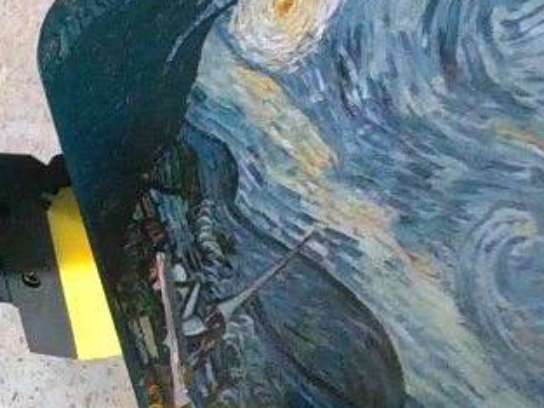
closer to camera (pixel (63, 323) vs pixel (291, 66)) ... Pixel (291, 66)
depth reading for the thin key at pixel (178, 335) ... 11.6 centimetres
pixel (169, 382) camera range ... 11.5 centimetres
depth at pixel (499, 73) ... 9.1 centimetres
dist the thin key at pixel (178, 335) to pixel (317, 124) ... 4.3 centimetres
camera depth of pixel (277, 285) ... 10.5 centimetres
